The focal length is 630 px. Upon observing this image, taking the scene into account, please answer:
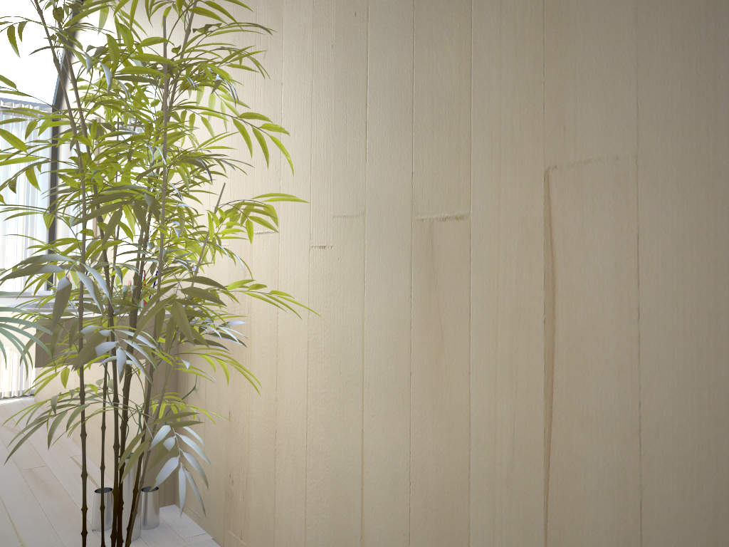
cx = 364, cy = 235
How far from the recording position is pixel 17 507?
252 centimetres

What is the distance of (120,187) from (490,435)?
858 mm

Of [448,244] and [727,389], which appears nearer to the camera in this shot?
[727,389]

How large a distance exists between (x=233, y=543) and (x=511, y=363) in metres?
1.42

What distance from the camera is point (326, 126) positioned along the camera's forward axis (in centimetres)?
176

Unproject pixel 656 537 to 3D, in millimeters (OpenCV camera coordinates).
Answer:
(447, 461, 964)

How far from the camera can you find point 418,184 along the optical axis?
1.44m

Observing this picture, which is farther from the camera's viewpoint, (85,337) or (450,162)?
(85,337)

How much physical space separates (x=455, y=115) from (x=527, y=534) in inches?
32.9

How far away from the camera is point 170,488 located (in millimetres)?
2563

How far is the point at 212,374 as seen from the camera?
2.32m

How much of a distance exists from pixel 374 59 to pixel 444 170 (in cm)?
40

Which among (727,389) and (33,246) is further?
(33,246)

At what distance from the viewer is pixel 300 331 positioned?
1826 millimetres

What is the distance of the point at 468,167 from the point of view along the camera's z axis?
4.30 ft

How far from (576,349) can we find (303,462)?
3.25ft

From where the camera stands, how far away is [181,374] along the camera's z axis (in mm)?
2567

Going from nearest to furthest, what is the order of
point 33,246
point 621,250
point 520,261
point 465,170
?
point 621,250 → point 520,261 → point 465,170 → point 33,246

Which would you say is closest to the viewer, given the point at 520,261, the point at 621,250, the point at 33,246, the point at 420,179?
the point at 621,250

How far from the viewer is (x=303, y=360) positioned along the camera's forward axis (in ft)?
5.93

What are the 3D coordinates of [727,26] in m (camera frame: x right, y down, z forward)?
(0.52, -0.30, 0.91)

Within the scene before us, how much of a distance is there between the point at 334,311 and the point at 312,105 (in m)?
0.60

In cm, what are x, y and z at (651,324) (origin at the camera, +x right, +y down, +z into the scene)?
(45, 14, 98)
